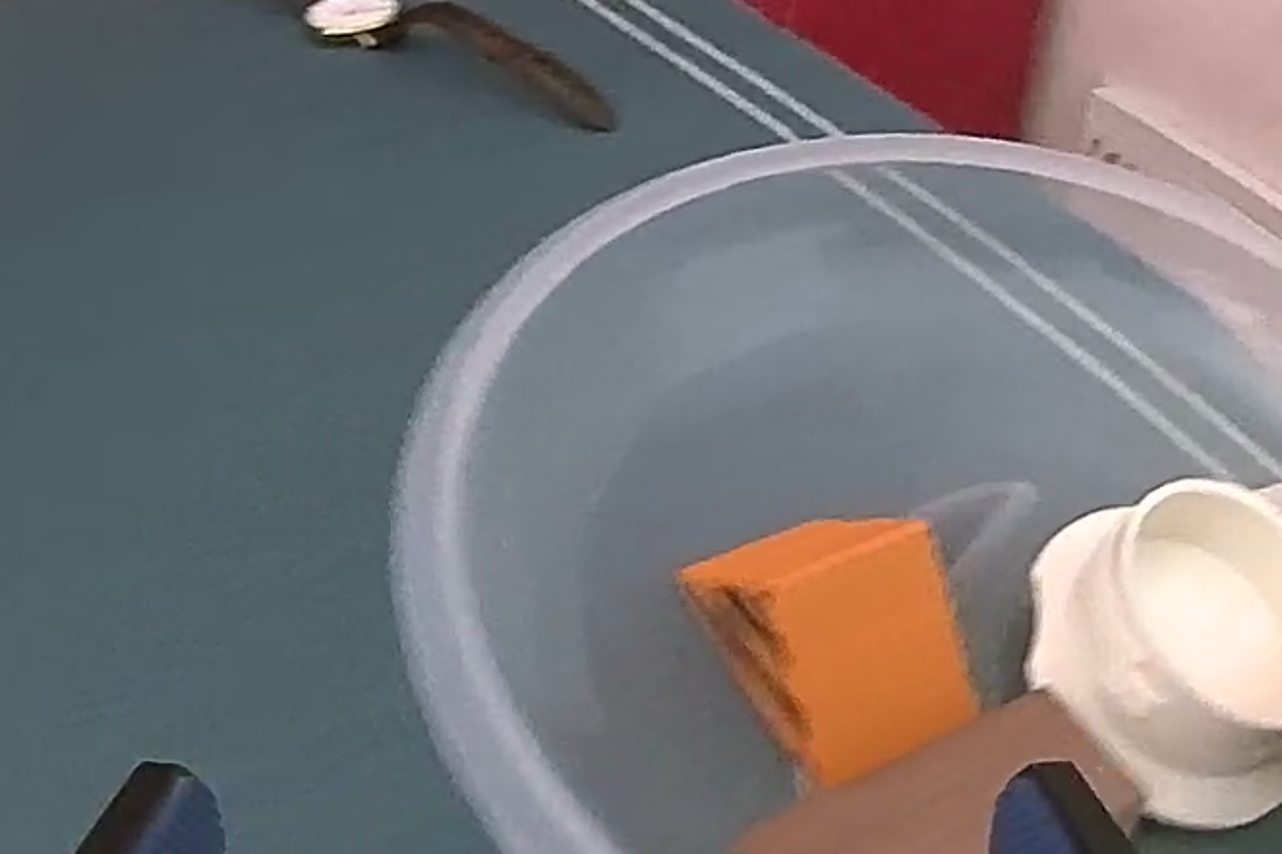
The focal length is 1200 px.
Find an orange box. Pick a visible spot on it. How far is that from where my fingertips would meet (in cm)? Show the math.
Where the fingertips would meet: at (614, 766), depth: about 13.1 cm
Orange box: at (838, 628), depth: about 17.6 cm
Ahead = object depth - fingertip depth = 17.6 - 13.1 = 4.5 cm
Right of the fingertips: about 3.4 cm
Down from the fingertips: about -0.9 cm
Straight-line distance = sqrt(ahead^2 + right^2 + down^2) = sqrt(4.5^2 + 3.4^2 + (-0.9)^2) = 5.7 cm
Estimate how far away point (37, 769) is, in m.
0.178
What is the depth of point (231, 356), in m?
0.254
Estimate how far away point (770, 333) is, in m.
0.253
